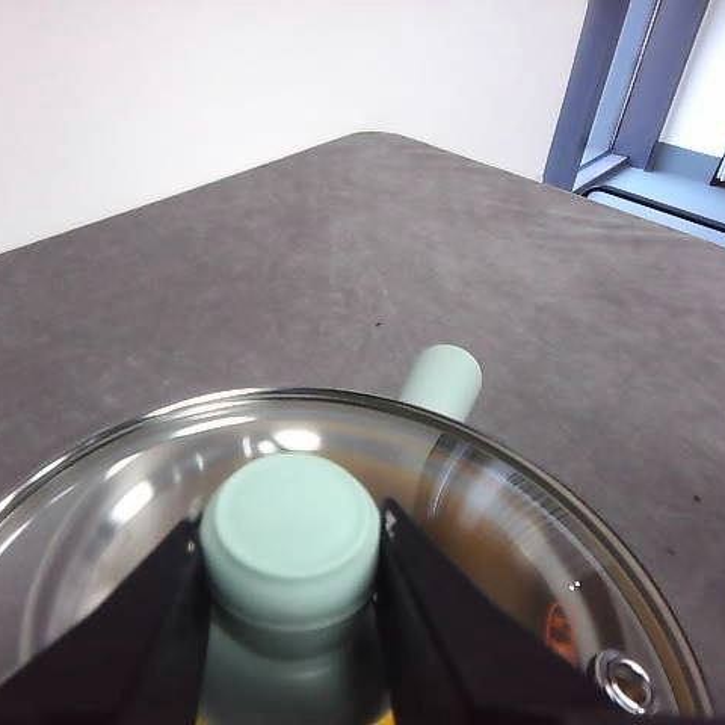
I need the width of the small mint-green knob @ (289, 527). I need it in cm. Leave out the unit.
3
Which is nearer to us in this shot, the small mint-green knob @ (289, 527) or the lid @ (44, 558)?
small mint-green knob
